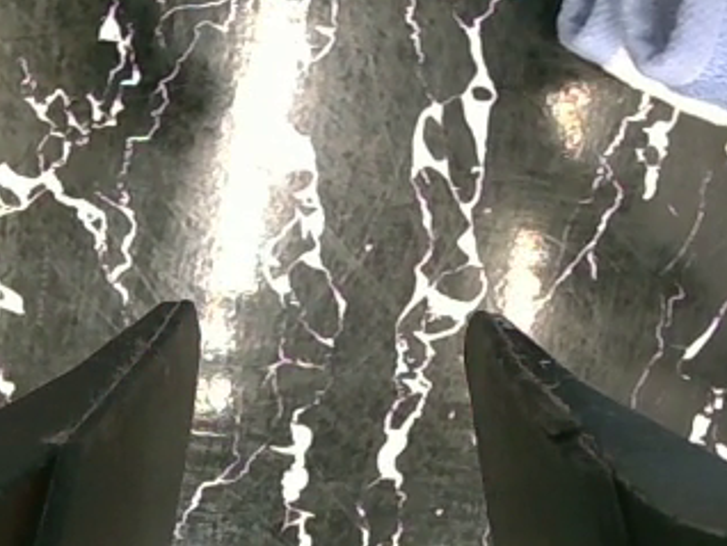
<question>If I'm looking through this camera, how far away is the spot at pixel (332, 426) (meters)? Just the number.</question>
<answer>0.295</answer>
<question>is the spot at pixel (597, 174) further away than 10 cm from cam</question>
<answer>Yes</answer>
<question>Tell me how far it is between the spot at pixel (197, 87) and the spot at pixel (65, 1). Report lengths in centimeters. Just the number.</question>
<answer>4.1</answer>
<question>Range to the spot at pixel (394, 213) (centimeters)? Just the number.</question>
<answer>27.3</answer>
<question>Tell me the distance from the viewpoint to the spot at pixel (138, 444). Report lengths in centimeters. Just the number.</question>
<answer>10.8</answer>
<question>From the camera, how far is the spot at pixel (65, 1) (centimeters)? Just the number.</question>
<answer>22.3</answer>
